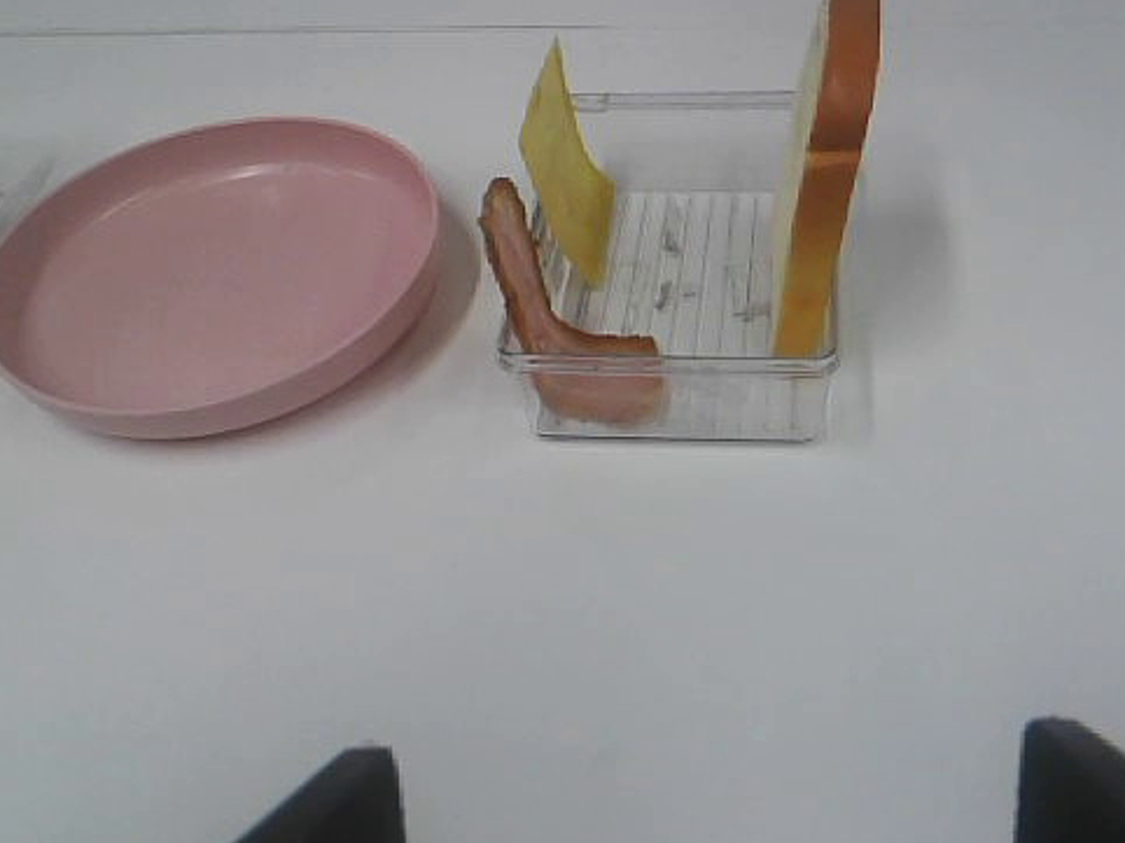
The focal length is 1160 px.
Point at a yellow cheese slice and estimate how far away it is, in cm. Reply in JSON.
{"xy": [575, 190], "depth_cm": 53.2}
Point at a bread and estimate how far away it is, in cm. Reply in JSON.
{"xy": [839, 80], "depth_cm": 41.0}
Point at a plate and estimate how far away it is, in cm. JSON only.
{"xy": [211, 279], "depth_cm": 55.2}
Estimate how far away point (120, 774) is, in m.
0.394
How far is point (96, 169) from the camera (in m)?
0.573
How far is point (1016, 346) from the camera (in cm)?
50.2
